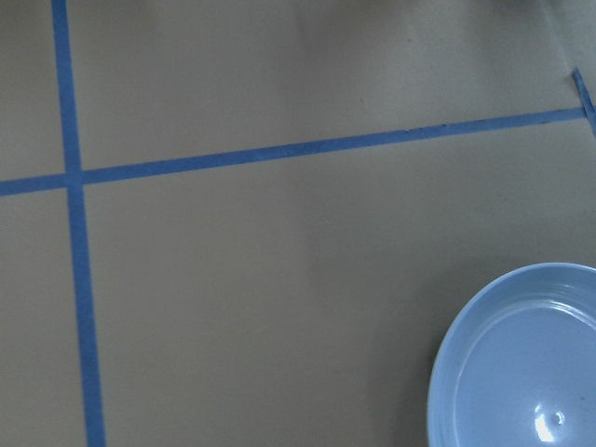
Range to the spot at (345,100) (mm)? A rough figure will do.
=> 322 millimeters
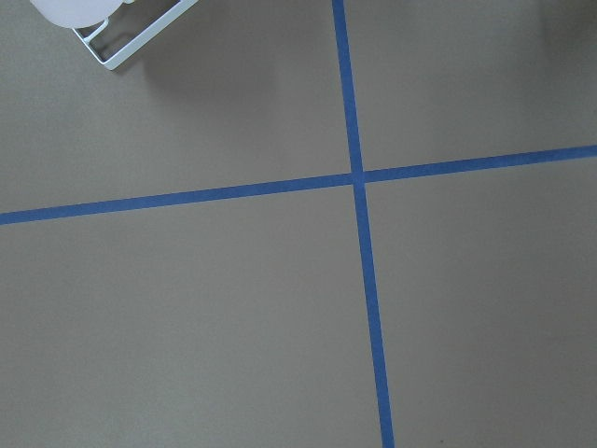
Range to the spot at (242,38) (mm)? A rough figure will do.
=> 374 millimeters
